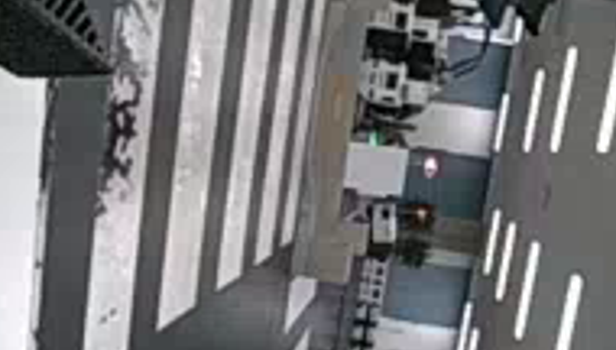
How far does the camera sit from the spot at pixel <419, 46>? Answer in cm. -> 973.8
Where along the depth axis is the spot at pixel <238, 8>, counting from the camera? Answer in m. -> 3.832
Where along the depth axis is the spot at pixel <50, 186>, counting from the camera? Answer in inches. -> 86.4
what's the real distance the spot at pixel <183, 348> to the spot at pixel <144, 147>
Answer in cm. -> 134.6
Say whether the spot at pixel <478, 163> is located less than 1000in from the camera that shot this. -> yes
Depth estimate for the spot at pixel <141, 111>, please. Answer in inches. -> 109.9
